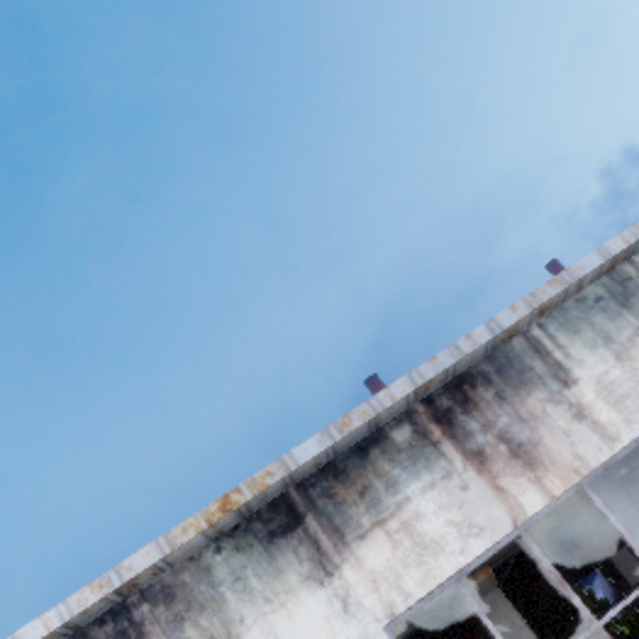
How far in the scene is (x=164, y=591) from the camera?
8420mm

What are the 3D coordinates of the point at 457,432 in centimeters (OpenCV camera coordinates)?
(164, 137, 888)

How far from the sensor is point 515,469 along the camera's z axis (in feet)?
28.1

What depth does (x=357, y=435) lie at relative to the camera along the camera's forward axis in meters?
8.81

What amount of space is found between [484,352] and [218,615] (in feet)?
13.9

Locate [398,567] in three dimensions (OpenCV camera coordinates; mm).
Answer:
(886, 2727, 8190)

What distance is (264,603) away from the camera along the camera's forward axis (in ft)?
26.9

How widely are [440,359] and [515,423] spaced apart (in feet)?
3.82

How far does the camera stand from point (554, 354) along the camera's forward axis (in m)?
9.21

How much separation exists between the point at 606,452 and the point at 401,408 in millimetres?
2419

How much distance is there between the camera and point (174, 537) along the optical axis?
826cm

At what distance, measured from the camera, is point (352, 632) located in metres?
7.91

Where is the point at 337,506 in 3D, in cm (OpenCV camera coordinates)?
(24, 214, 863)

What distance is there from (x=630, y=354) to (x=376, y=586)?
162 inches

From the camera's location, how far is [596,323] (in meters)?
9.35

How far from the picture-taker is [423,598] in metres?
8.10
